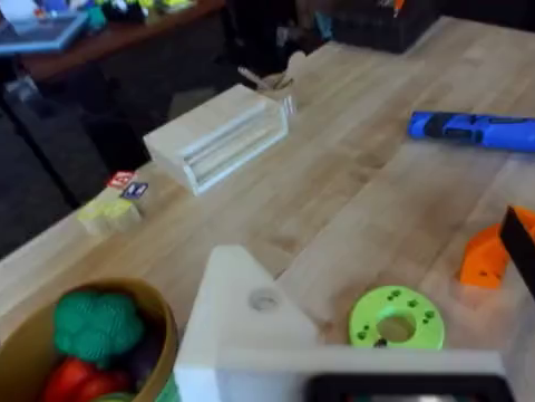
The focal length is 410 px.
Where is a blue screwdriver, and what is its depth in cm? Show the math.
Pixel: (485, 132)
Opposite edges: (490, 148), (492, 115)
Apparent span = √((492 - 490)² + (148 - 115)²) = 33 px
Real span ≈ 4.7 cm
Distance from the camera = focal length × real span / apparent span = 410 × 4.7 / 33 = 58.4 cm
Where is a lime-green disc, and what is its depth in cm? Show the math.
Pixel: (395, 318)
Opposite edges: (350, 315), (440, 318)
Apparent span = √((440 - 350)² + (318 - 315)²) = 90 px
Real span ≈ 8.7 cm
Distance from the camera = focal length × real span / apparent span = 410 × 8.7 / 90 = 39.6 cm
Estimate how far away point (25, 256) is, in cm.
53.7
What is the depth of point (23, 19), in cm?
143.1
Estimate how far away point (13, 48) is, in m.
1.254
